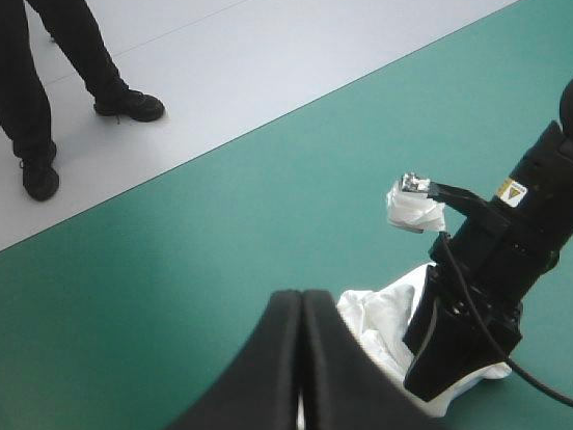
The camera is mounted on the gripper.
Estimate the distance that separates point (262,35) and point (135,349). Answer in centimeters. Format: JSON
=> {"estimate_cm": 154.7}
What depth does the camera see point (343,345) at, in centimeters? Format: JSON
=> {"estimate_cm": 9.1}
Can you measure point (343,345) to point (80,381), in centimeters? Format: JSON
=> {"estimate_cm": 55.9}
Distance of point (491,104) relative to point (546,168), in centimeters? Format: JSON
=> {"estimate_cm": 39.7}
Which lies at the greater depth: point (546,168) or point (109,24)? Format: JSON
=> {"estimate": "point (109,24)"}
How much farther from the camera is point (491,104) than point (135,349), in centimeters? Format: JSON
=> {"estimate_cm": 13.2}
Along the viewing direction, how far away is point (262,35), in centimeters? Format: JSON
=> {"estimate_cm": 189.6}
